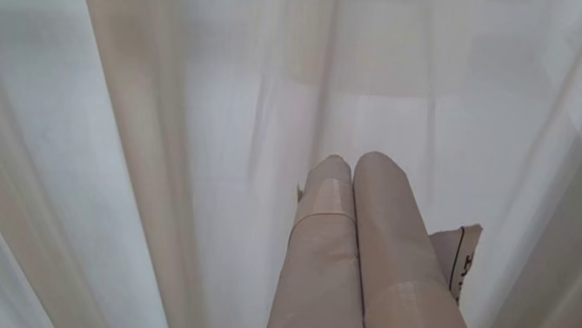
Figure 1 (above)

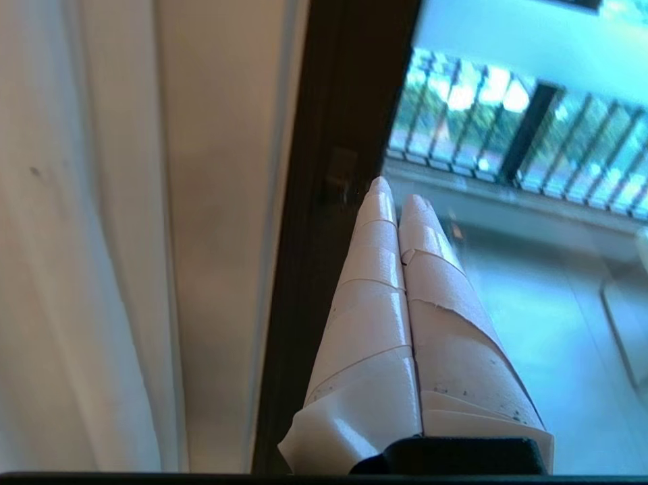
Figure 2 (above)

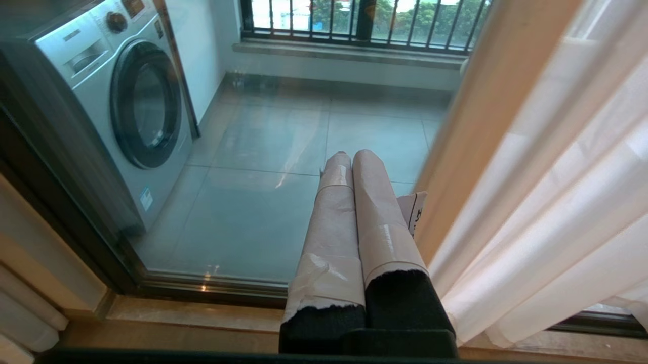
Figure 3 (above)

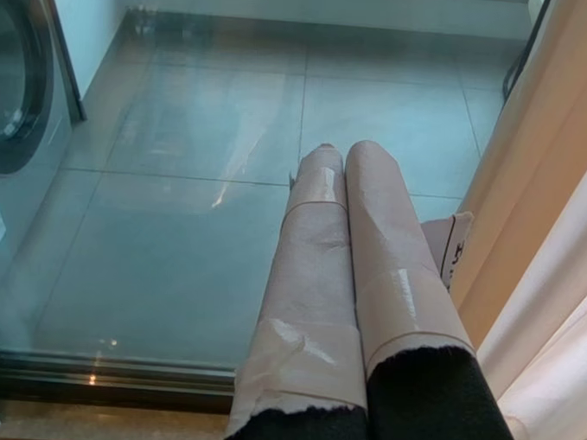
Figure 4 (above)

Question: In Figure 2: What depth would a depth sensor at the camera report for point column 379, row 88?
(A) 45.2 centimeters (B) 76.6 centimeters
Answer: (A) 45.2 centimeters

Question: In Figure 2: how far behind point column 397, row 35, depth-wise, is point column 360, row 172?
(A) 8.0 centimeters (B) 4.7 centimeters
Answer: (A) 8.0 centimeters

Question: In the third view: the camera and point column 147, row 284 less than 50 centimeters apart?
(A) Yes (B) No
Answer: (B) No

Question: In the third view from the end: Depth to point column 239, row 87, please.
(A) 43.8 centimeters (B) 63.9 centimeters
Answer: (A) 43.8 centimeters

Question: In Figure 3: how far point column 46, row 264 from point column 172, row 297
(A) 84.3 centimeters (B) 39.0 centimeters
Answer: (B) 39.0 centimeters

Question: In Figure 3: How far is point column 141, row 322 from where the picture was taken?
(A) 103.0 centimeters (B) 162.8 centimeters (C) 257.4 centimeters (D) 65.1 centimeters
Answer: (A) 103.0 centimeters

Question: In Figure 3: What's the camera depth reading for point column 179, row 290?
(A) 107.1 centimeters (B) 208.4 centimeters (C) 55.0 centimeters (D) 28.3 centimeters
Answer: (A) 107.1 centimeters

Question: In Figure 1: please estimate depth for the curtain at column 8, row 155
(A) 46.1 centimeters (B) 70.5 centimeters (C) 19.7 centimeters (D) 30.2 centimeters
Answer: (B) 70.5 centimeters

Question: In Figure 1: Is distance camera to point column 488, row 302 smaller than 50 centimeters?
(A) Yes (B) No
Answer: (B) No

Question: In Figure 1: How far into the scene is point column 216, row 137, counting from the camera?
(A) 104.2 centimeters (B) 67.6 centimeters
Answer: (B) 67.6 centimeters

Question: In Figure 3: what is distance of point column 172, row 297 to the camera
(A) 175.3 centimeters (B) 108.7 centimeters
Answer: (B) 108.7 centimeters

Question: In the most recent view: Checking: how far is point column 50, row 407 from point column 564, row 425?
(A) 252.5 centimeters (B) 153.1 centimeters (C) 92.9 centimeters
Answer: (C) 92.9 centimeters

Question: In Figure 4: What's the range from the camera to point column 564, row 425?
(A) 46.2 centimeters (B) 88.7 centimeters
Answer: (B) 88.7 centimeters

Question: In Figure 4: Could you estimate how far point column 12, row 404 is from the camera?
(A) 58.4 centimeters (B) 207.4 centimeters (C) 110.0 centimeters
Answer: (C) 110.0 centimeters

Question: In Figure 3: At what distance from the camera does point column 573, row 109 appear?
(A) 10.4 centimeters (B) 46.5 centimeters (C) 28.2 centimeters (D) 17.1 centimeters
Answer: (B) 46.5 centimeters

